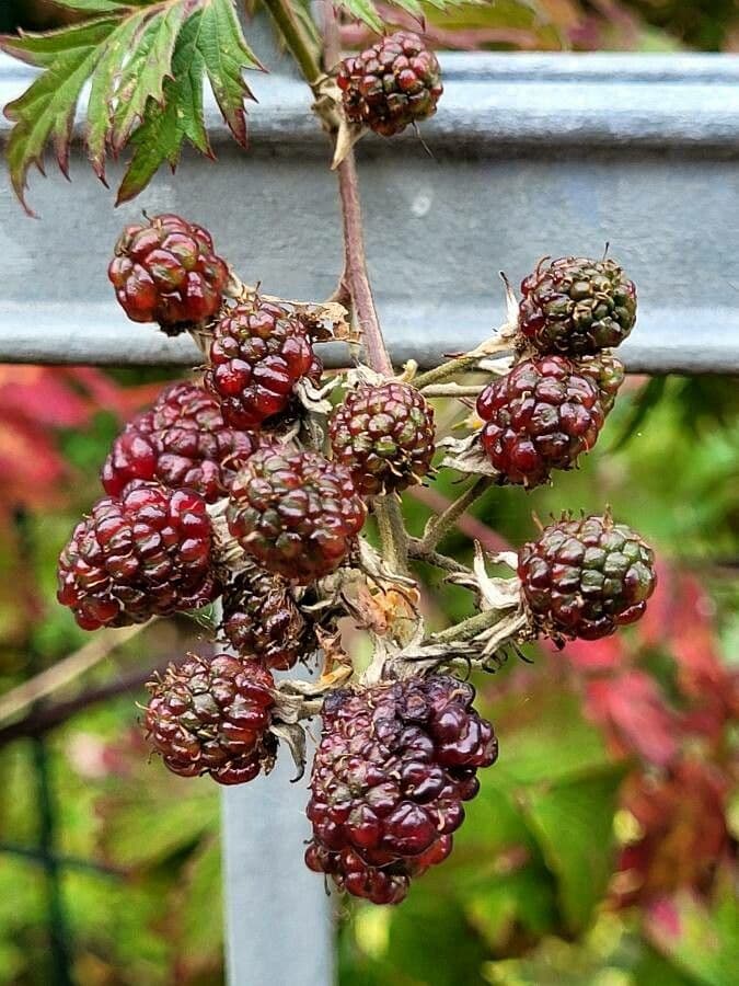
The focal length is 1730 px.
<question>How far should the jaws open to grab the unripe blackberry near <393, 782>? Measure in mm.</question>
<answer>I'd estimate 16 millimeters.</answer>
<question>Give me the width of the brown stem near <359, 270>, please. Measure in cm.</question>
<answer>About 0.2 centimeters.</answer>
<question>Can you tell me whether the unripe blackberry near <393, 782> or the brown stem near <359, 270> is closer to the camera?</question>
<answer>Pretty sure it's the unripe blackberry.</answer>
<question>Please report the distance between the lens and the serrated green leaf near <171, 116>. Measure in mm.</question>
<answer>It's about 207 millimeters away.</answer>
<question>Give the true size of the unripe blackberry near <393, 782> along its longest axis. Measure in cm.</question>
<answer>About 2.3 centimeters.</answer>
